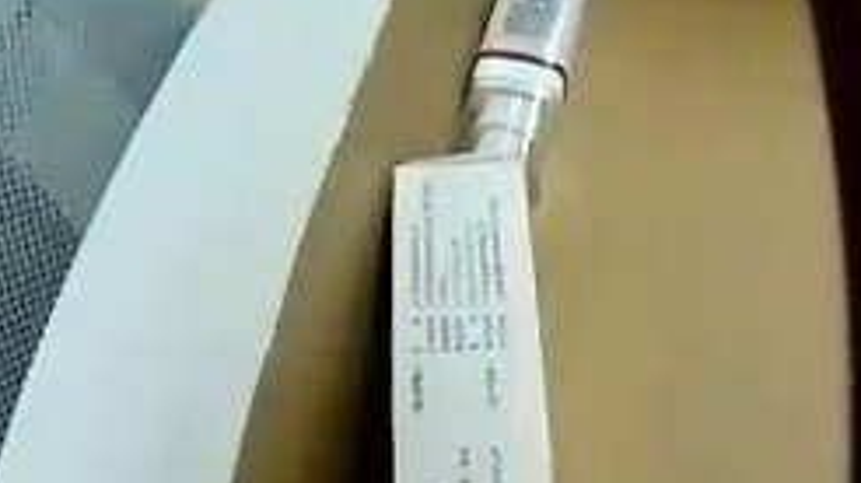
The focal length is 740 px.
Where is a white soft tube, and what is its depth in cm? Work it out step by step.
Position in the image: (523, 71)
Edges: (488, 30), (572, 57)
Size in pixels = sqrt((572 - 488)**2 + (57 - 30)**2) = 88 px
True size ~ 2.7 cm
Depth = focal length * true size / size in pixels = 740 * 2.7 / 88 = 22.7 cm
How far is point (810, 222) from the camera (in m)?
0.213
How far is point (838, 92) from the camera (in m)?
0.238
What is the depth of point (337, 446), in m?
0.140
